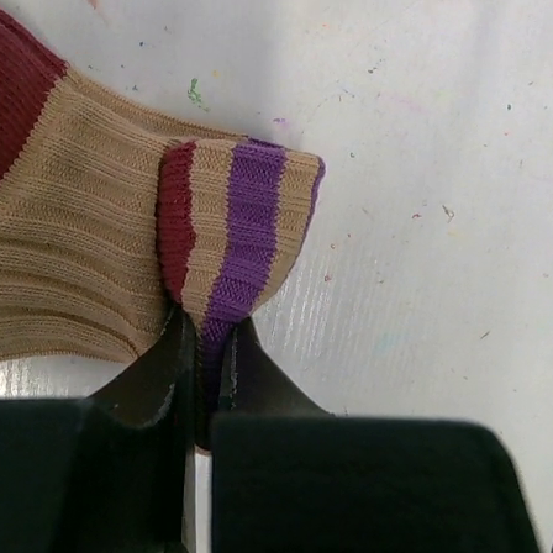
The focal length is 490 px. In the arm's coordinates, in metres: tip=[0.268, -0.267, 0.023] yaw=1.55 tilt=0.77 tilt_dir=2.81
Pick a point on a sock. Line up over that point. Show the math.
Sock: at (236, 200)
Where the gripper would land: (208, 304)
Gap right in the image ≈ -0.001 m
Gap up in the image ≈ 0.036 m
Image right, in the arm's axes = (cos(yaw), sin(yaw)) = (cos(1.55), sin(1.55)) = (0.021, 1.000)
Image up, in the arm's axes = (-sin(yaw), cos(yaw)) = (-1.000, 0.021)
Move = gap right · image right + gap up · image up = -0.001 · (0.021, 1.000) + 0.036 · (-1.000, 0.021) = (-0.036, 0.000) m
Target = tip + move = (0.268, -0.267) + (-0.036, 0.000) = (0.232, -0.267) m
Length of the move = √((-0.036)² + 0.000²) = 0.036 m
Lined up already (within 0.02 m)? 0.036 ≥ 0.02, so no
